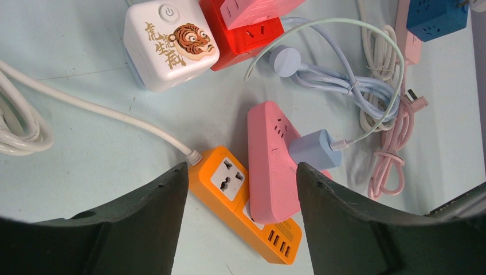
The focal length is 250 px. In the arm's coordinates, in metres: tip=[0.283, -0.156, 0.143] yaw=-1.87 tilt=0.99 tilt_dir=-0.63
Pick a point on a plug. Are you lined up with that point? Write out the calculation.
Plug: pixel (218, 175)
Going straight down, the gripper lands at: (192, 161)
Gap right in the picture ≈ 0.023 m
Gap up in the picture ≈ -0.013 m
Picture right, in the arm's axes = (cos(yaw), sin(yaw)) = (cos(-1.87), sin(-1.87)) = (-0.295, -0.956)
Picture up, in the arm's axes = (-sin(yaw), cos(yaw)) = (0.956, -0.295)
Move = gap right * picture right + gap up * picture up = 0.023 * (-0.295, -0.956) + (-0.013) * (0.956, -0.295) = (-0.019, -0.018) m
New position = tip + move = (0.283, -0.156) + (-0.019, -0.018) = (0.264, -0.174) m
Length of the move = sqrt((-0.019)^2 + (-0.018)^2) = 0.026 m
Lined up (within 0.02 m)? 0.026 >= 0.02, so no
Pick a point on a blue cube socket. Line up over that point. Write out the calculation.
Blue cube socket: pixel (438, 17)
Going straight down, the gripper lands at: (192, 161)
Gap right in the picture ≈ 0.365 m
Gap up in the picture ≈ 0.215 m
Picture right, in the arm's axes = (cos(yaw), sin(yaw)) = (cos(-1.87), sin(-1.87)) = (-0.295, -0.956)
Picture up, in the arm's axes = (-sin(yaw), cos(yaw)) = (0.956, -0.295)
Move = gap right * picture right + gap up * picture up = 0.365 * (-0.295, -0.956) + 0.215 * (0.956, -0.295) = (0.098, -0.412) m
New position = tip + move = (0.283, -0.156) + (0.098, -0.412) = (0.381, -0.568) m
Length of the move = sqrt(0.098^2 + (-0.412)^2) = 0.423 m
Lined up already (within 0.02 m)? 0.423 >= 0.02, so no
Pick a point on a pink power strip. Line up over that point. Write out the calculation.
Pink power strip: pixel (272, 132)
Going straight down, the gripper lands at: (192, 161)
Gap right in the picture ≈ 0.083 m
Gap up in the picture ≈ 0.032 m
Picture right, in the arm's axes = (cos(yaw), sin(yaw)) = (cos(-1.87), sin(-1.87)) = (-0.295, -0.956)
Picture up, in the arm's axes = (-sin(yaw), cos(yaw)) = (0.956, -0.295)
Move = gap right * picture right + gap up * picture up = 0.083 * (-0.295, -0.956) + 0.032 * (0.956, -0.295) = (0.006, -0.089) m
New position = tip + move = (0.283, -0.156) + (0.006, -0.089) = (0.289, -0.245) m
Length of the move = sqrt(0.006^2 + (-0.089)^2) = 0.089 m
Lined up already (within 0.02 m)? 0.089 >= 0.02, so no
